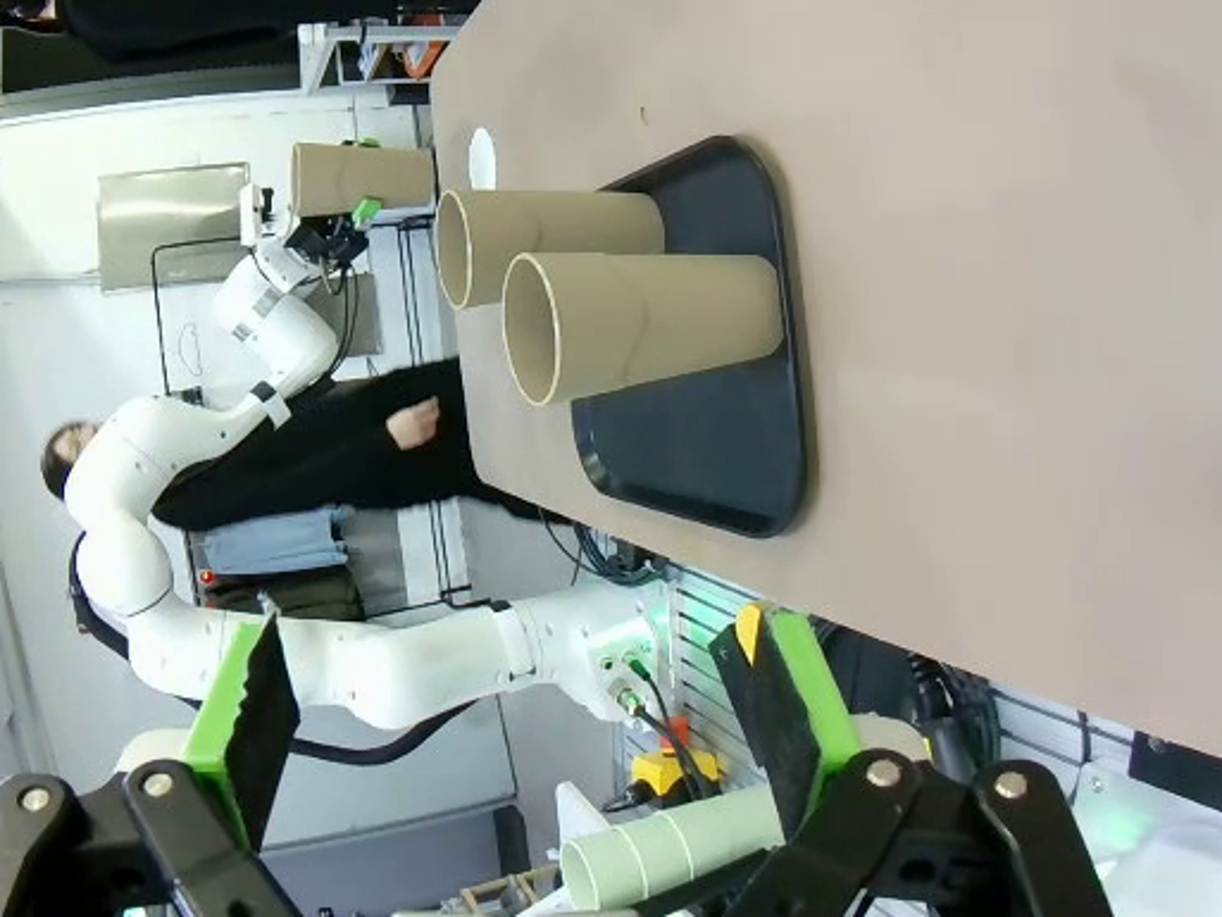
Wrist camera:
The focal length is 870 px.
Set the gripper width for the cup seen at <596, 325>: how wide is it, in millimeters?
It's about 71 mm across.
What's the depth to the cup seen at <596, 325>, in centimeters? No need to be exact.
It's 45 cm away.
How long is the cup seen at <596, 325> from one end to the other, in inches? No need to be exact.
That's around 7 in.
